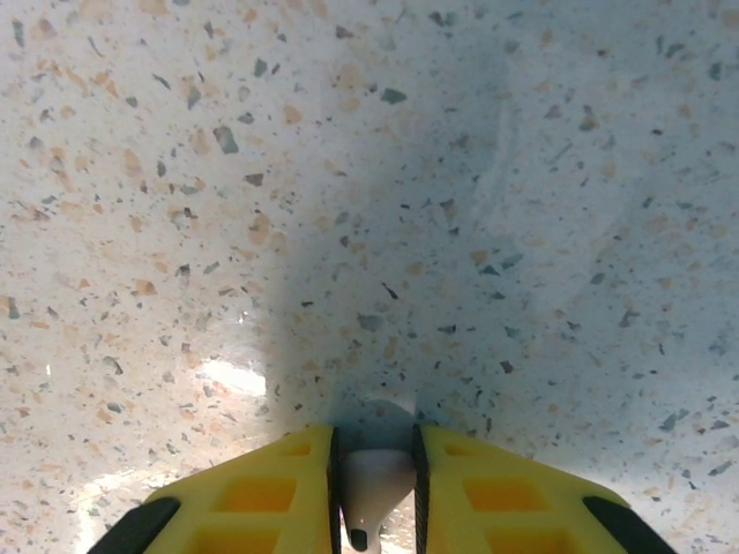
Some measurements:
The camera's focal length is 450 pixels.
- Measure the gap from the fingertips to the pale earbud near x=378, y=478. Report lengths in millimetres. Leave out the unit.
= 6
